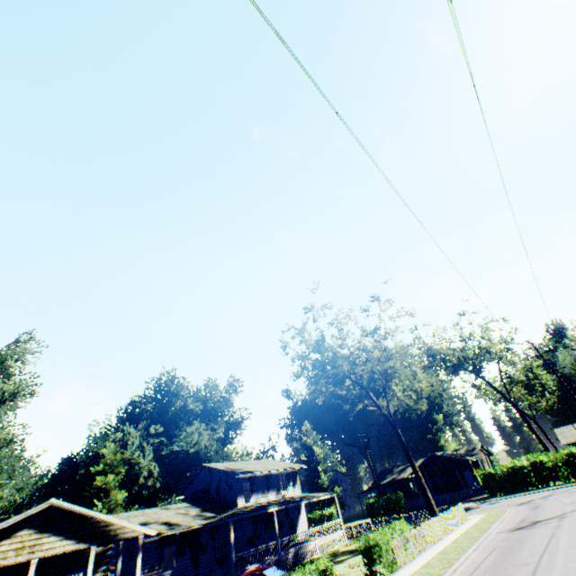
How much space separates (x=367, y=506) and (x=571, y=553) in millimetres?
42237

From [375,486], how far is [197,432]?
3900 cm

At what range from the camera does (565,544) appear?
13.7 meters

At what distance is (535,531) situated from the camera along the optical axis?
679 inches

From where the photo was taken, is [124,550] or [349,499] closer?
[124,550]

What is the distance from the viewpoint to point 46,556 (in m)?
14.4

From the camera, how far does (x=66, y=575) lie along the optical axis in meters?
17.2

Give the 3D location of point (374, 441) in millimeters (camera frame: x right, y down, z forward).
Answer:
(23183, 40960, 76875)

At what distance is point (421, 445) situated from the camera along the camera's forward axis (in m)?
73.9

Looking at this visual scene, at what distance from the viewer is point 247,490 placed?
3148 cm

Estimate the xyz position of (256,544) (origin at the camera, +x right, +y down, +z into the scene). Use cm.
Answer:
(-311, 2578, 2889)

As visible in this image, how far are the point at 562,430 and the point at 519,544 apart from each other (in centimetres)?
4689

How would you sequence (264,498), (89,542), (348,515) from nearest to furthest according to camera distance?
(89,542), (264,498), (348,515)

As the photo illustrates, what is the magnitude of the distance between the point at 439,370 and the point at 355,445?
3077cm

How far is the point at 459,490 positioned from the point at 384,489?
52.5ft

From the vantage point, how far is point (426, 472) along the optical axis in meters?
52.9

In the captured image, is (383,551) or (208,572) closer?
(383,551)

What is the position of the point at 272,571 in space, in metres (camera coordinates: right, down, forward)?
(-0.89, 15.99, 16.22)

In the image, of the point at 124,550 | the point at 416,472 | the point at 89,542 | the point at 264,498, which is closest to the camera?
the point at 89,542

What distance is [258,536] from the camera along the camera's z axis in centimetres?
2981

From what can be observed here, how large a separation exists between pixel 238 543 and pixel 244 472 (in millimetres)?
5680

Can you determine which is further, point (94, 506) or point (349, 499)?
point (349, 499)

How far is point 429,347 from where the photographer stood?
53500 mm
